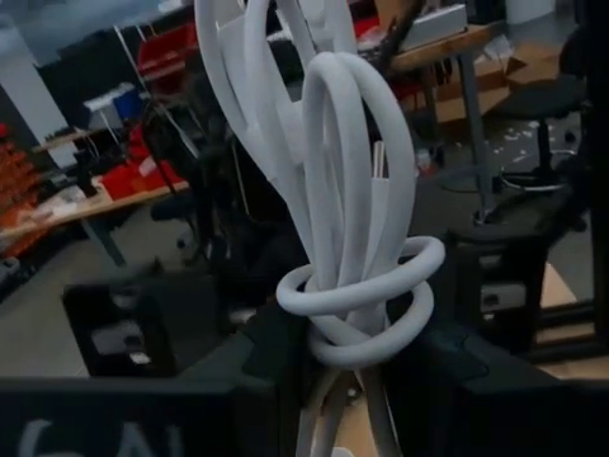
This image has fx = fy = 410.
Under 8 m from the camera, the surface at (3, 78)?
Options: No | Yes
Yes
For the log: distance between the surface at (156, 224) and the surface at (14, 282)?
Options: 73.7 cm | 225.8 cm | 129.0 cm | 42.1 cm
129.0 cm
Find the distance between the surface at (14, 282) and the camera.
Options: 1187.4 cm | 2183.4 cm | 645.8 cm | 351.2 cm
351.2 cm
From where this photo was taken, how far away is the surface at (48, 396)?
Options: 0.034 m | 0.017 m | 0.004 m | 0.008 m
0.034 m
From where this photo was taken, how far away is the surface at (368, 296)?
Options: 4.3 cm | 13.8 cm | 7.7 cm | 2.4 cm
7.7 cm
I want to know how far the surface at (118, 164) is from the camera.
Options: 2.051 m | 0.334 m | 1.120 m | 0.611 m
2.051 m
